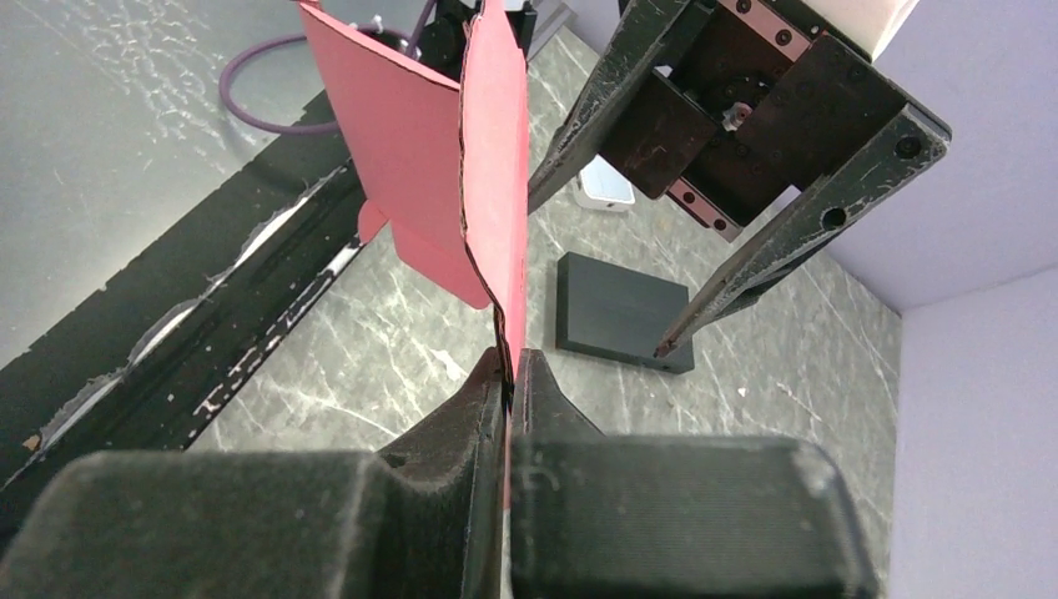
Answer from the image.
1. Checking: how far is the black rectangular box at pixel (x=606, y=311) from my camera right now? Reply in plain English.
It's 55.8 centimetres away.
